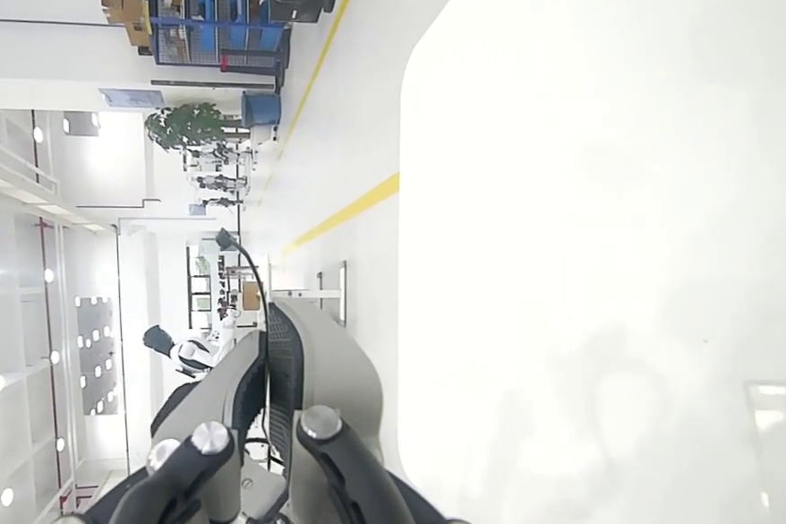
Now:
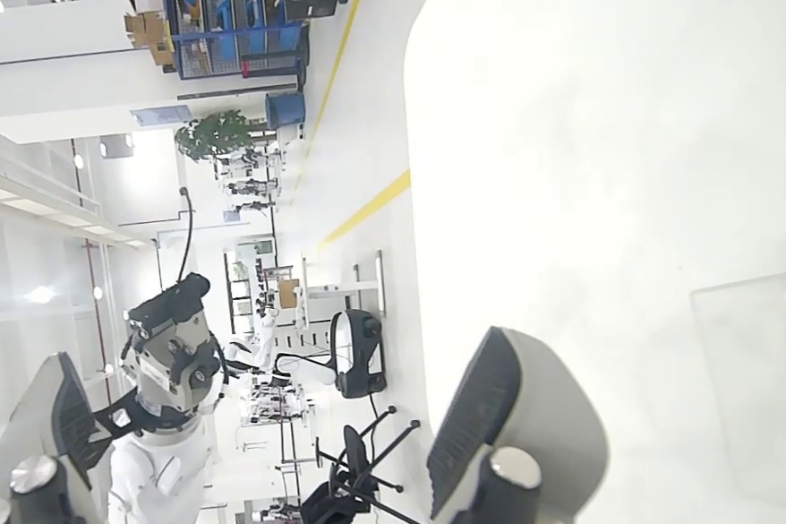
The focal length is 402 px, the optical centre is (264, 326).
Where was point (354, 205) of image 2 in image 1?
[323, 213]
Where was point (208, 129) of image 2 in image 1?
[180, 118]
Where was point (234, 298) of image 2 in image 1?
[193, 293]
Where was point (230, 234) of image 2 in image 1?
[194, 228]
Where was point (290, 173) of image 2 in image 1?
[260, 173]
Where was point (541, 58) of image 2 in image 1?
[557, 98]
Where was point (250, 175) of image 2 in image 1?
[219, 170]
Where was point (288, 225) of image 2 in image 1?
[254, 225]
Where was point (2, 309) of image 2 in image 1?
out of view
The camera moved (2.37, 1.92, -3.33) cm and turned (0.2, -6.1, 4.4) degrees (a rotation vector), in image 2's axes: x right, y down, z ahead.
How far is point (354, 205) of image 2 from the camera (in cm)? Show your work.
Match in image 1: (323, 213)
Lens distortion: small
Without the rotation = (323, 213) rotated by (-0.2, 6.1, -4.4) degrees = (358, 206)
Shift in x = 358 - 354 = 4 px, too small to triangulate
Depth ~ 337.3 cm
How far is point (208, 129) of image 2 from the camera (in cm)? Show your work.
Match in image 1: (180, 118)
Lens distortion: small
Without the rotation = (180, 118) rotated by (-0.2, 6.1, -4.4) degrees = (209, 129)
Shift in x = 209 - 208 = 1 px, too small to triangulate
Depth ~ 548.6 cm
